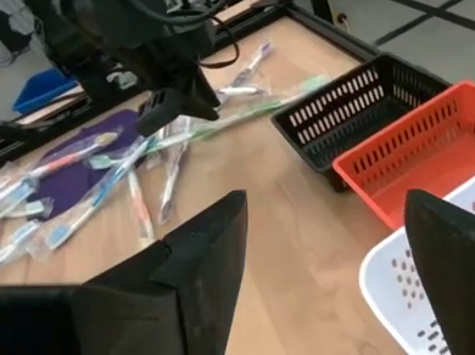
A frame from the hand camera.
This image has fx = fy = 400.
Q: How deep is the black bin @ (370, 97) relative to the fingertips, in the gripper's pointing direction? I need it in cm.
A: 35
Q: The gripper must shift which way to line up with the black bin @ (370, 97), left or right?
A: right
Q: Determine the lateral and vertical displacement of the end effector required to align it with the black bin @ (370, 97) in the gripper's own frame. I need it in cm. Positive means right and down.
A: [9, 6]
